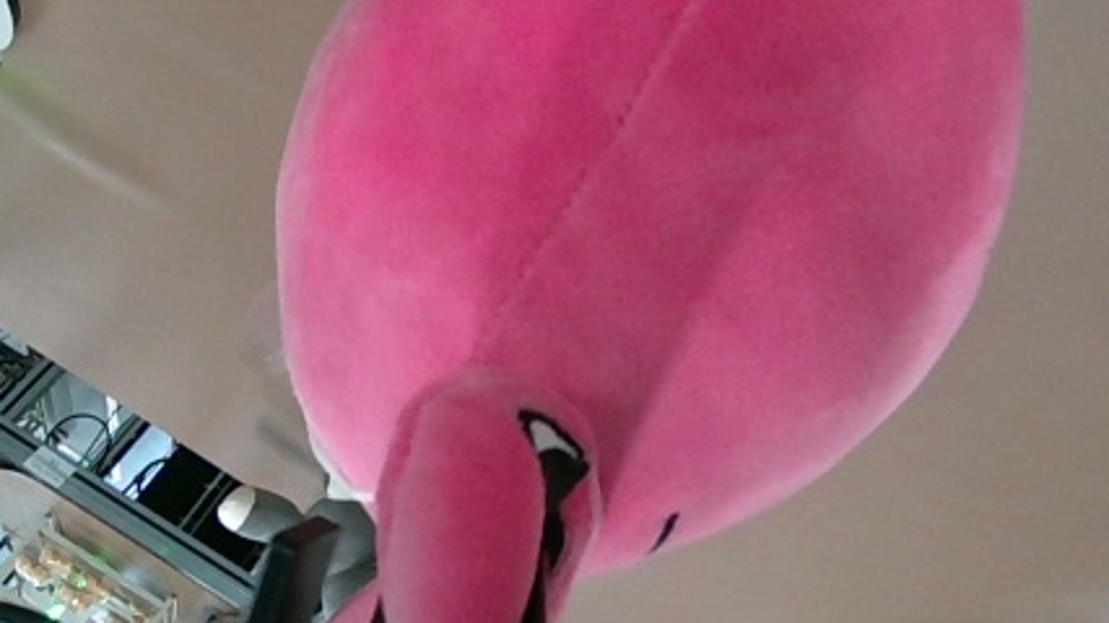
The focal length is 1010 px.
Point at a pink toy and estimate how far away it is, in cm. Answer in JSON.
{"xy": [647, 164], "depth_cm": 15.4}
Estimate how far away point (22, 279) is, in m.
1.266
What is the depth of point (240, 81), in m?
0.752
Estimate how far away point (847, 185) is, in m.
0.158
